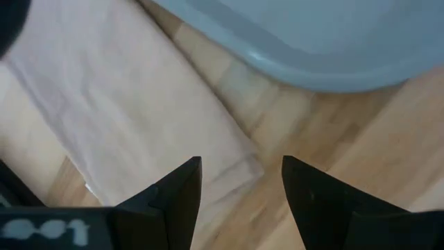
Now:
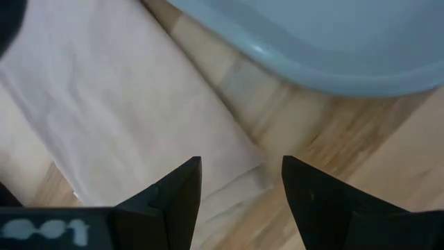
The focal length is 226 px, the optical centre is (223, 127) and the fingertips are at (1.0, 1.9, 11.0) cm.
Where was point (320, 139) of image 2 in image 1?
[306, 132]
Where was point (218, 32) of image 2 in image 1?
[215, 39]
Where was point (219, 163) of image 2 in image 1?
[216, 155]
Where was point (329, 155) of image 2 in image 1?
[314, 146]
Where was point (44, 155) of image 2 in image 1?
[59, 150]
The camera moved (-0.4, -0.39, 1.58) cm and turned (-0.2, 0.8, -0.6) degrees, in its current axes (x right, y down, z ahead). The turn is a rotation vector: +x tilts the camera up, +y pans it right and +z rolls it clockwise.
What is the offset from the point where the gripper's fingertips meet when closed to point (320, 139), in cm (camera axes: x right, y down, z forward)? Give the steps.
Same point in image 1: (306, 132)
Lens distortion: small
With the camera's turn undone = (306, 132) rotated by (0.2, -0.8, 0.6) degrees = (302, 132)
Shift in x = 302 - 320 = -18 px
Pixels from centre = 302 - 223 = 79 px
Depth = (focal length * move right - pixels from centre * move ahead) / shift = (226 * (-0.4) - 79 * 1.58) / (-18) = (-90.4 - 124.82) / (-18) = -215.22 / (-18) = 12.0 cm
Right of the camera = (x - centre x) * depth / focal length = (320 - 223) * 12.0 / 226 = 5.2 cm
Down from the camera = (y - centre y) * depth / focal length = (139 - 127) * 12.0 / 226 = 0.6 cm
Offset = (right, down, depth) - fingertips = (5.2, 0.6, 12.0) - (1.0, 1.9, 11.0) = (4.2, -1.3, 1.0) cm
Between the fingers? maybe
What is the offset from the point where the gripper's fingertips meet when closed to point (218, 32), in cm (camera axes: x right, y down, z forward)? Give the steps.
Same point in image 1: (215, 39)
Lens distortion: small
With the camera's turn undone = (215, 39) rotated by (0.2, -0.8, 0.6) degrees = (213, 38)
Shift in y = 38 - 32 = 6 px, too small to triangulate
Depth by eye: about 10.9 cm
Right of the camera = (x - centre x) * depth / focal length = (218 - 223) * 10.9 / 226 = -0.2 cm
Down from the camera = (y - centre y) * depth / focal length = (32 - 127) * 10.9 / 226 = -4.6 cm
Offset = (right, down, depth) - fingertips = (-0.2, -4.6, 10.9) - (1.0, 1.9, 11.0) = (-1.2, -6.5, -0.1) cm
Between the fingers? no
